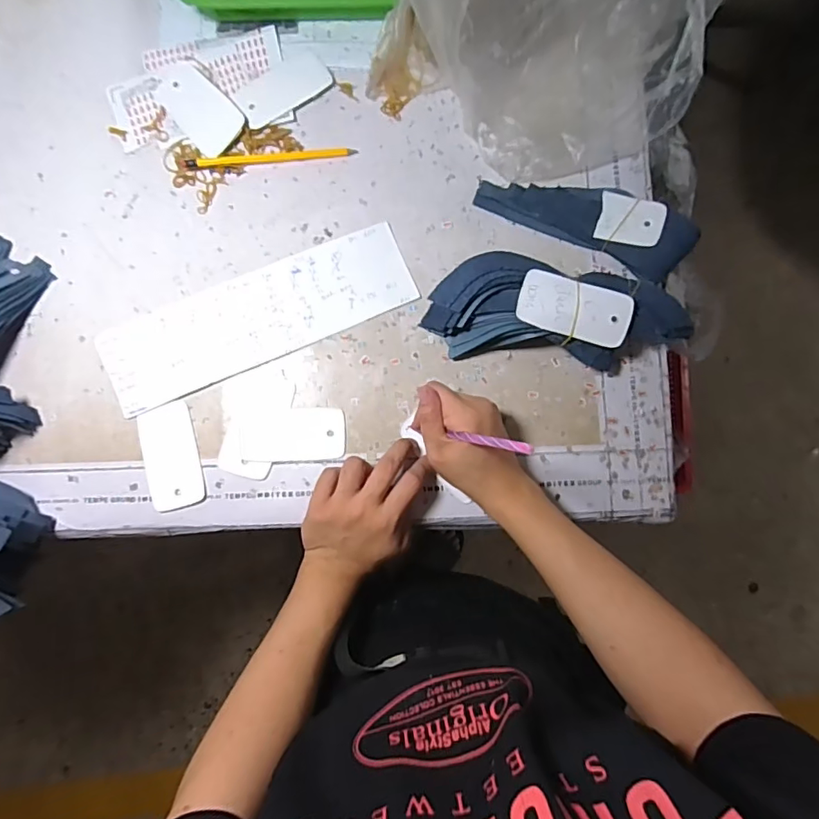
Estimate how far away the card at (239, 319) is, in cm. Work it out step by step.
Edges: (108, 378), (402, 257)
True size ≈ 32.7 cm
Apparent size = √((402 − 108)² + (378 − 257)²) = 318 px
Focal length ≈ 510 px
Depth = focal length × true size ÷ apparent size = 510 × 32.7 ÷ 318 = 52.4 cm
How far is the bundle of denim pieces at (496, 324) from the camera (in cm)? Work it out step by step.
Edges: (429, 302), (692, 321)
True size ≈ 26.1 cm
Apparent size = √((692 − 429)² + (321 − 302)²) = 264 px
Depth = focal length × true size ÷ apparent size = 510 × 26.1 ÷ 264 = 50.4 cm
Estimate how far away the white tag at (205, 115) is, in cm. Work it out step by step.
Edges: (166, 68), (231, 144)
True size ≈ 10.6 cm
Apparent size = √((231 − 166)² + (144 − 68)²) = 100 px
Depth = focal length × true size ÷ apparent size = 510 × 10.6 ÷ 100 = 54.1 cm
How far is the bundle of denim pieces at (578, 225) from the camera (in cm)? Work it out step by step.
Edges: (481, 181), (677, 266)
True size ≈ 22.0 cm
Apparent size = √((677 − 481)² + (266 − 181)²) = 214 px
Depth = focal length × true size ÷ apparent size = 510 × 22.0 ÷ 214 = 52.4 cm
